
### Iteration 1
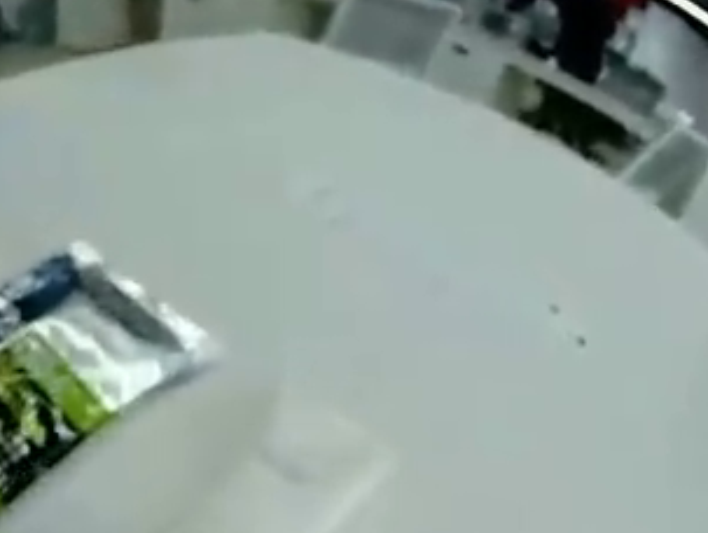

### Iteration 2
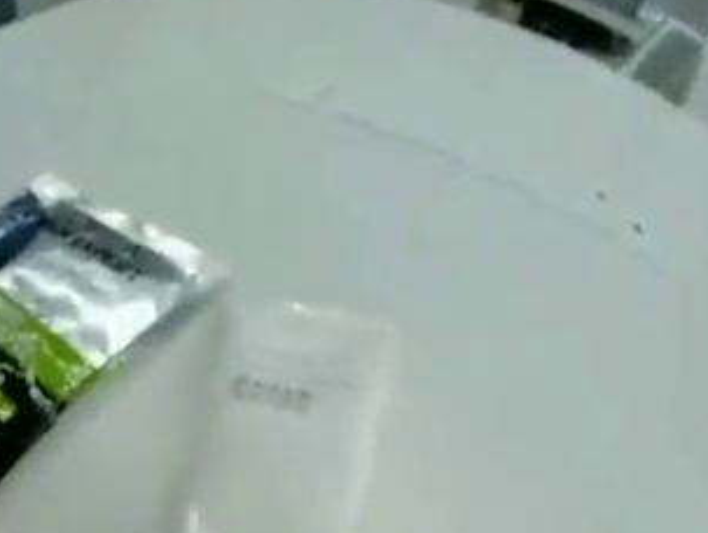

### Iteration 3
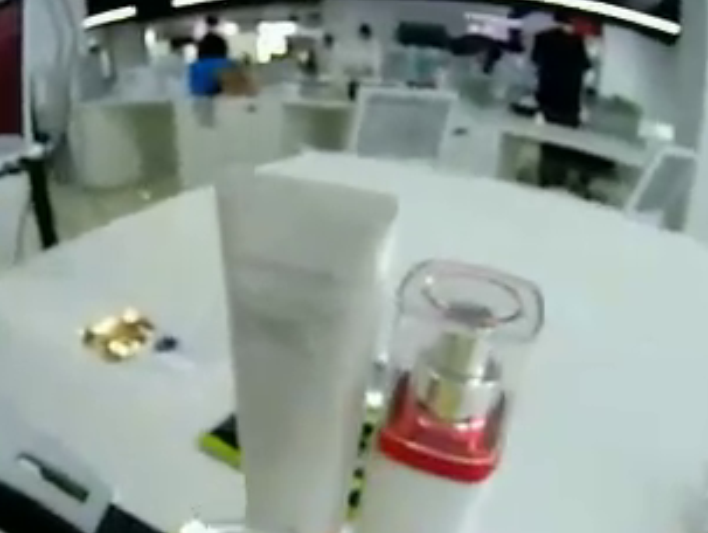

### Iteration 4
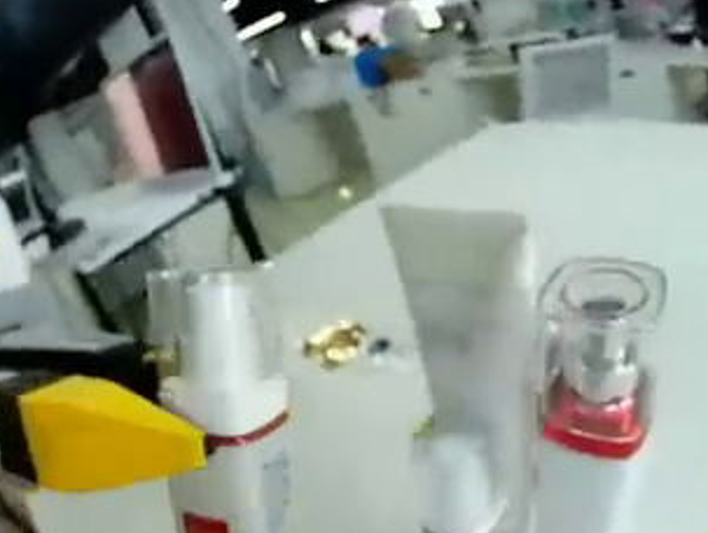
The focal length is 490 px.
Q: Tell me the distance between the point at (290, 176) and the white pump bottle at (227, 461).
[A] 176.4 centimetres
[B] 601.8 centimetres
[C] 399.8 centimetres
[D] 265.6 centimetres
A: [C] 399.8 centimetres
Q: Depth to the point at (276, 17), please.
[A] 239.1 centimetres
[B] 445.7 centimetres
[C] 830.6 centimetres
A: [B] 445.7 centimetres
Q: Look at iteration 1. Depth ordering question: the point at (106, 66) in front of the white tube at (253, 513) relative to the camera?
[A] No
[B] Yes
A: [A] No
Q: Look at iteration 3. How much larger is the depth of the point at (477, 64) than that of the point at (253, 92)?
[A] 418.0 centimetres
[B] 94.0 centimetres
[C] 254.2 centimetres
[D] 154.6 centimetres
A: [B] 94.0 centimetres
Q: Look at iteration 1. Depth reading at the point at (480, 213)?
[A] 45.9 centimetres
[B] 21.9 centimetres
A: [A] 45.9 centimetres
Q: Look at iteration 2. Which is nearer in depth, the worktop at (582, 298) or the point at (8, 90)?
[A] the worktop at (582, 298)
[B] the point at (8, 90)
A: [A] the worktop at (582, 298)
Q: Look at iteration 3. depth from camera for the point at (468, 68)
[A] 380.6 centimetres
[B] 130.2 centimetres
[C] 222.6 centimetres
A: [A] 380.6 centimetres
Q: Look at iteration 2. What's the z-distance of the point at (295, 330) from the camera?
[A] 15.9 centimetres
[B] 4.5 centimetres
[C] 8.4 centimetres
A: [A] 15.9 centimetres
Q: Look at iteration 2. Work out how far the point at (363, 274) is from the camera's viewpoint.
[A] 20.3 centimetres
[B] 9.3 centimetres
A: [A] 20.3 centimetres
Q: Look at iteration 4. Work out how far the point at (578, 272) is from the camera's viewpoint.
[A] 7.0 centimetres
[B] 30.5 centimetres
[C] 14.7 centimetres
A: [C] 14.7 centimetres
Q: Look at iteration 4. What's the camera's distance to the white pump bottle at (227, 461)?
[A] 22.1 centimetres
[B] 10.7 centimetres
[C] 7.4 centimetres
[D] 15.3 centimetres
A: [B] 10.7 centimetres
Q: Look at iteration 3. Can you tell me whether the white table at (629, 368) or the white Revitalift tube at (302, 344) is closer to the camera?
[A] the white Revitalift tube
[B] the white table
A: [A] the white Revitalift tube
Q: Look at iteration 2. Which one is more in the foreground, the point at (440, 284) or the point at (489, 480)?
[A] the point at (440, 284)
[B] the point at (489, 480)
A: [B] the point at (489, 480)
